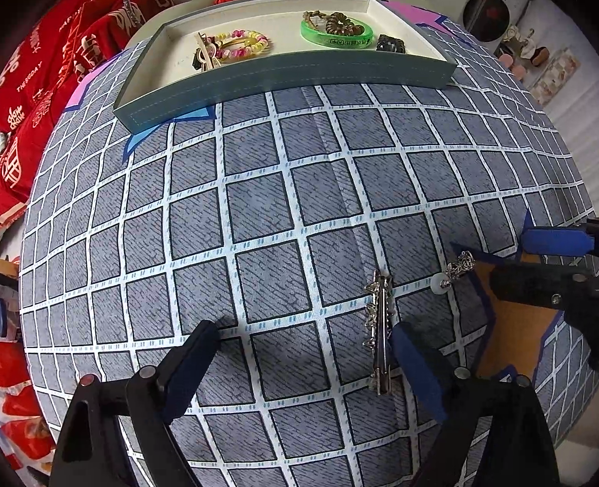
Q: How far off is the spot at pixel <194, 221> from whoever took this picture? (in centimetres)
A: It's 12.9 cm away.
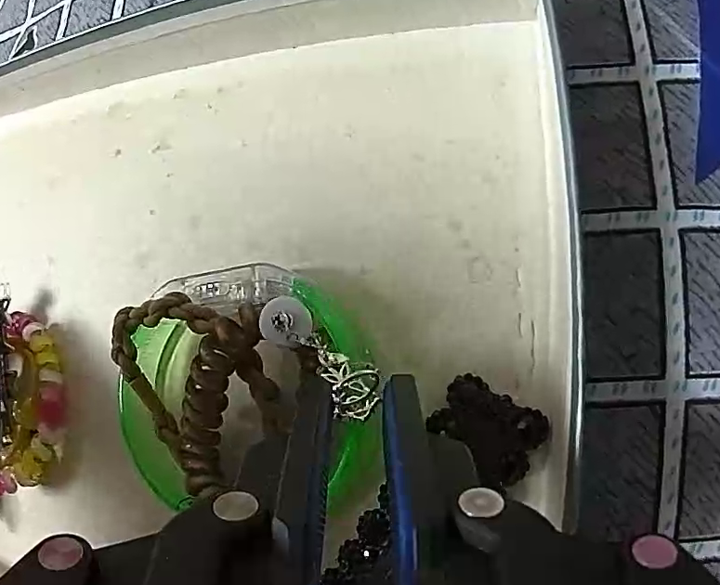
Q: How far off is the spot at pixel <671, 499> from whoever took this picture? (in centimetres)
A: It's 12.1 cm away.
